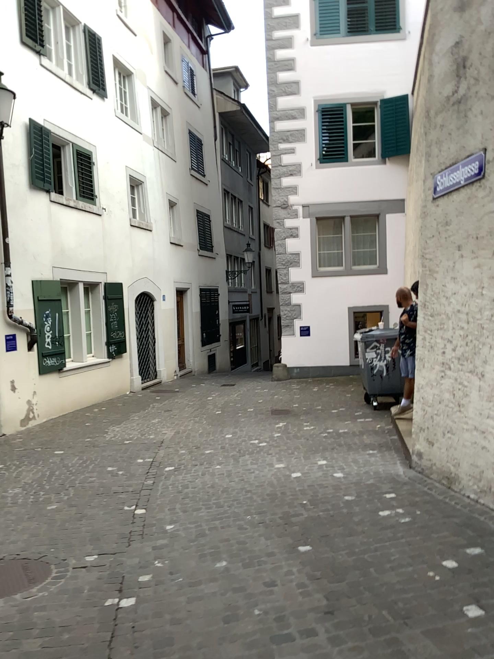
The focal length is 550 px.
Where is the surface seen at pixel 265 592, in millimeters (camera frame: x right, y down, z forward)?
(107, 1517, 3072)

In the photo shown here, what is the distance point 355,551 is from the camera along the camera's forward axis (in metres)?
3.57

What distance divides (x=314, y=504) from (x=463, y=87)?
3687 mm

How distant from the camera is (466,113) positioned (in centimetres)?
447

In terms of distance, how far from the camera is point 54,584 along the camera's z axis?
3.34 metres

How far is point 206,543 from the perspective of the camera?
3.93 meters

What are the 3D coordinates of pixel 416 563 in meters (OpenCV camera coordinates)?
(1.03, 1.46, 3.31)

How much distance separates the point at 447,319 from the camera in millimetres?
4660

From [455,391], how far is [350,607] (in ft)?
7.44

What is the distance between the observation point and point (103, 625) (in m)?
2.85

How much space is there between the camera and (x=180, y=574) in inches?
135

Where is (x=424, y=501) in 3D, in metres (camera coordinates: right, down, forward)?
(1.46, 1.47, 4.48)

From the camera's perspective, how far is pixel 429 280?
485 centimetres

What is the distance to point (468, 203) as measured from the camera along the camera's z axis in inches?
173

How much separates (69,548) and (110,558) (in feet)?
1.33
